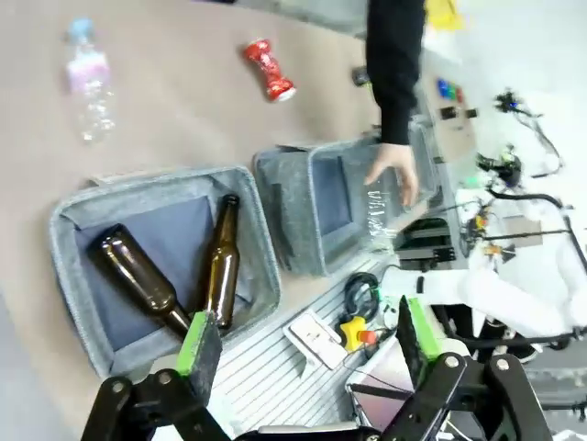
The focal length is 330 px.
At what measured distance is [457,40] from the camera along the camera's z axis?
110.43 inches

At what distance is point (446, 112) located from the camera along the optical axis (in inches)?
77.12

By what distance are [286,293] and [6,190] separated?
0.483 metres

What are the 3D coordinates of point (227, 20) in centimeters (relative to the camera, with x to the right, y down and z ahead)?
(-12.5, -38.5, 53.6)

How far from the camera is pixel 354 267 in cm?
100.9

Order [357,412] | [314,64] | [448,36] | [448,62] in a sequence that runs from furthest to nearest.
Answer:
[448,62] → [448,36] → [357,412] → [314,64]

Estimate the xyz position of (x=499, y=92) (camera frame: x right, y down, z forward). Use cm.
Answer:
(205.3, -133.1, 270.3)

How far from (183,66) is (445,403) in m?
0.540

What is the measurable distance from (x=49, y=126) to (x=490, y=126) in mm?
3562

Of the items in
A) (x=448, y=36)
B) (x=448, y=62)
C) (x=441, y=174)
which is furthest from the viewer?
(x=448, y=62)

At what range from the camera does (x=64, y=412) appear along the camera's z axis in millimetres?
298

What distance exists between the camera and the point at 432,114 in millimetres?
1828

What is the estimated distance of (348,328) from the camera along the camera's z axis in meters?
0.891

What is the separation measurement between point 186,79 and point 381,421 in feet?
3.323

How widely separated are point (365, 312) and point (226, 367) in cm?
51.2

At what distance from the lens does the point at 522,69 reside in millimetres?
2445

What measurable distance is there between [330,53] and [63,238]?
2.406ft

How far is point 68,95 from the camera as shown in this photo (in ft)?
1.108

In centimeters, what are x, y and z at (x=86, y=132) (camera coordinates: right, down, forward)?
(-26.7, -11.9, 35.8)

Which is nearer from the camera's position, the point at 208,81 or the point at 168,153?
the point at 168,153

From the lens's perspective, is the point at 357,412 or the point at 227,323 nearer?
the point at 227,323

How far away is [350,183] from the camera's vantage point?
747 millimetres

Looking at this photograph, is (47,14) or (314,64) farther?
(314,64)
